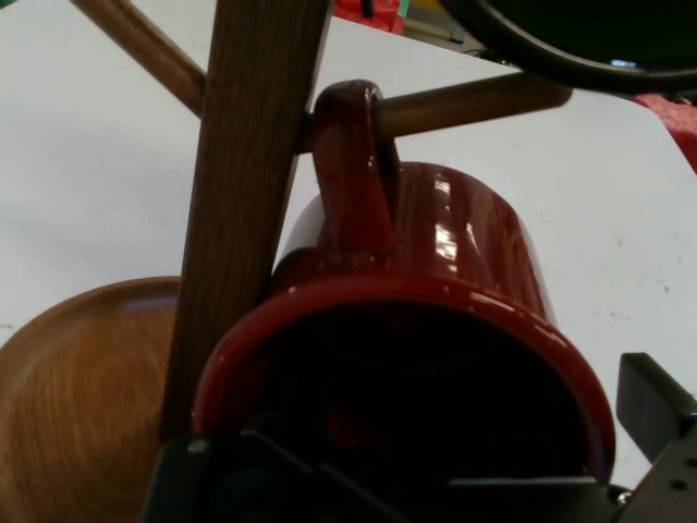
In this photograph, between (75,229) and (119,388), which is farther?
(75,229)

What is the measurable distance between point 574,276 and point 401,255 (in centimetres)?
29.4

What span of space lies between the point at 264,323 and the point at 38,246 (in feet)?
0.700

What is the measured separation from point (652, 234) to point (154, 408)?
1.270 feet

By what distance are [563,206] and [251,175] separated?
1.256ft

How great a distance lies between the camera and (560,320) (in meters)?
0.371

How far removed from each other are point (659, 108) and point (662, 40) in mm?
837

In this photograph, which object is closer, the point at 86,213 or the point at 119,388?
the point at 119,388

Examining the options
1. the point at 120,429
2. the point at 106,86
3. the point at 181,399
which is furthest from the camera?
the point at 106,86

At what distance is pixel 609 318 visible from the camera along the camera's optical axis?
385 millimetres

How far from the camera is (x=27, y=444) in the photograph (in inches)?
8.26

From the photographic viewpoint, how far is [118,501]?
0.670 ft

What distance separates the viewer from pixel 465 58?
710 mm

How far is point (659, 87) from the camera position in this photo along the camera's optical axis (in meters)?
0.108

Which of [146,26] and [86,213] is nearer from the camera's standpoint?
[146,26]

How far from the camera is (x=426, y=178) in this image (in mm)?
185

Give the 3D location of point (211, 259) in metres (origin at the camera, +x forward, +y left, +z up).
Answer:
(0.160, 0.033, 0.000)

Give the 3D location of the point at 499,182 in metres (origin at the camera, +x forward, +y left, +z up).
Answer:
(0.493, -0.112, 0.059)

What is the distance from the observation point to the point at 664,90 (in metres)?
0.109

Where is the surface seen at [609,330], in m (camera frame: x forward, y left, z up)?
(0.375, -0.147, -0.040)

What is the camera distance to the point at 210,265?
6.34 inches

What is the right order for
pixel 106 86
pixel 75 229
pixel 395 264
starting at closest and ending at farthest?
pixel 395 264
pixel 75 229
pixel 106 86

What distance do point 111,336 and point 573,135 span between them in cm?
48.0
